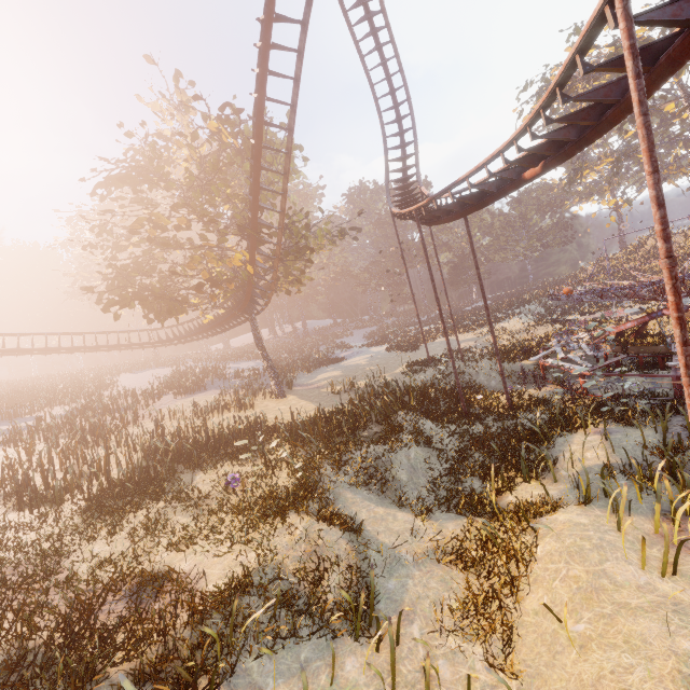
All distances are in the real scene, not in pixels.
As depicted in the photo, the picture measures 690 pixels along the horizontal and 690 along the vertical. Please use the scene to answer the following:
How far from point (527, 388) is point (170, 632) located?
17.0 meters

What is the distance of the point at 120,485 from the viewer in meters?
11.8

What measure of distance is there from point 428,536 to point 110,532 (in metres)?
8.77

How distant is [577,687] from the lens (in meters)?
5.03

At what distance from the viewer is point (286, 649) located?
616 centimetres

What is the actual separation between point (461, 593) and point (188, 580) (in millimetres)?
5908

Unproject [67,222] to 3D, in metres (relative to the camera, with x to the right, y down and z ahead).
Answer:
(-36.46, -16.07, 45.31)

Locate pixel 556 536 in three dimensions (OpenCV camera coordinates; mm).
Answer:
(4548, 4108, 7406)

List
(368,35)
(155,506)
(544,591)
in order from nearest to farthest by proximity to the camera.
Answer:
(544,591), (155,506), (368,35)

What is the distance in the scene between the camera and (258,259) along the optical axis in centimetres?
2048

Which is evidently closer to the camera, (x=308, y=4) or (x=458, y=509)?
(x=458, y=509)

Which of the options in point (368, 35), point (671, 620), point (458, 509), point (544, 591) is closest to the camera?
point (671, 620)

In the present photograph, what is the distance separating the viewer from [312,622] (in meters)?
6.57

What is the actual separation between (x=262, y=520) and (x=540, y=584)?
6.56m

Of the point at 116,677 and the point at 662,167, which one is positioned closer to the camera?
the point at 116,677

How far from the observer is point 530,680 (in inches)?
213

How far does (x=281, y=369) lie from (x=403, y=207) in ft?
64.4

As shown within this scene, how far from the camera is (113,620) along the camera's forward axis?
22.7 feet

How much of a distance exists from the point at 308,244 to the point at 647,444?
19.1 m

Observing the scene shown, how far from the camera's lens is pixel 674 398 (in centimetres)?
1194

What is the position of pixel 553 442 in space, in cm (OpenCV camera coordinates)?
(707, 331, 1169)

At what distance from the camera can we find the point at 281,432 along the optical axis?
55.2 feet
